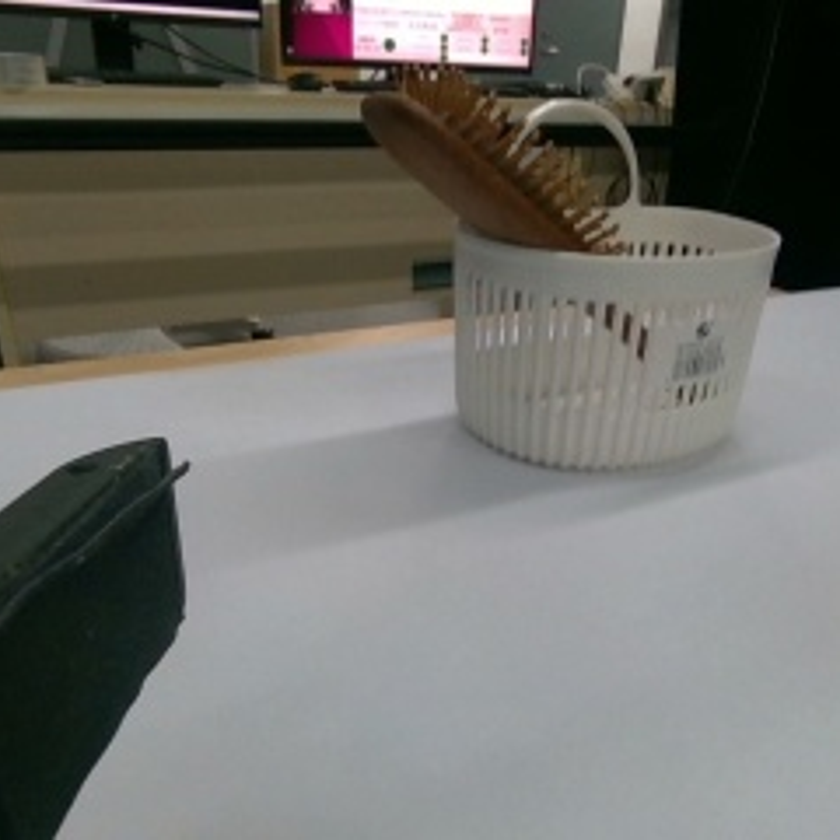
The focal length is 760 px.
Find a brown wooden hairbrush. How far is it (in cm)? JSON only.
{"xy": [509, 183], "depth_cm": 29.4}
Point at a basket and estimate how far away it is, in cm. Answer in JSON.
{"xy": [603, 337], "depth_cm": 31.9}
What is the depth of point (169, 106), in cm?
127.9
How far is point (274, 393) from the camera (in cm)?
42.5
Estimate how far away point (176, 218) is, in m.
1.383
